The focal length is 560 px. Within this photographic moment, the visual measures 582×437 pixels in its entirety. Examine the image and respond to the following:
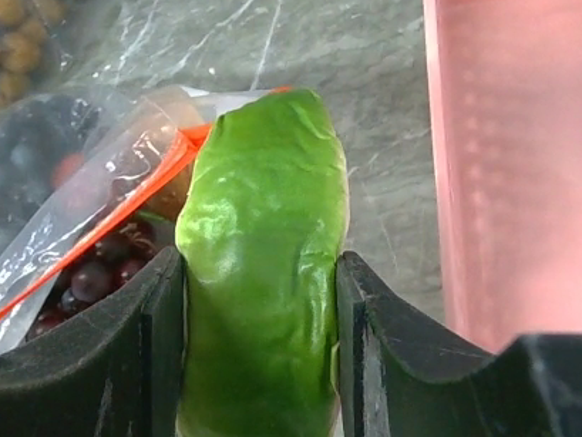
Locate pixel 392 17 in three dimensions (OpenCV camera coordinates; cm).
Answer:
(6.5, -12.9, 35.4)

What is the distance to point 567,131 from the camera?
1.013 feet

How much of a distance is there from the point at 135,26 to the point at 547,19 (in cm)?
27.9

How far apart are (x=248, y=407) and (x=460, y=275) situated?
0.188 metres

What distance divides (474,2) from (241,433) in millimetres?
294

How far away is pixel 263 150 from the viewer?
0.496ft

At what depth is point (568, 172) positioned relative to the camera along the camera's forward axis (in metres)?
0.305

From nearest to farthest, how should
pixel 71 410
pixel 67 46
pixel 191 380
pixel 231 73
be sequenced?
pixel 71 410 < pixel 191 380 < pixel 231 73 < pixel 67 46

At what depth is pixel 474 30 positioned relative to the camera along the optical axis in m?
0.332

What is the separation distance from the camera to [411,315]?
0.321 ft

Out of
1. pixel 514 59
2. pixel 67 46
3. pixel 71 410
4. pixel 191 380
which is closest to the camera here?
pixel 71 410

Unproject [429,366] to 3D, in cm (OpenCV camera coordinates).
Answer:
(1.8, 1.9, 7.4)

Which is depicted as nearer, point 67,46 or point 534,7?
point 534,7

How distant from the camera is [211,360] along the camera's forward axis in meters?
0.136

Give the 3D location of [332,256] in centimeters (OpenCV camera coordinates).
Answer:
(1.0, 1.0, 14.1)

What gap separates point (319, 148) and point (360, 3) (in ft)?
0.798

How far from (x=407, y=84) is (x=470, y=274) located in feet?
0.396

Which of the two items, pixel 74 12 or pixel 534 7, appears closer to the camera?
pixel 534 7

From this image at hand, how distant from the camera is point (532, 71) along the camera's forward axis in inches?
12.57

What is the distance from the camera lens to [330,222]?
0.144 meters

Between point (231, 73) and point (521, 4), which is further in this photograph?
point (231, 73)

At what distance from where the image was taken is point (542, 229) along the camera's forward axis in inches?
11.91

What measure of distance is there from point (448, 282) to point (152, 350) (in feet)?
0.507
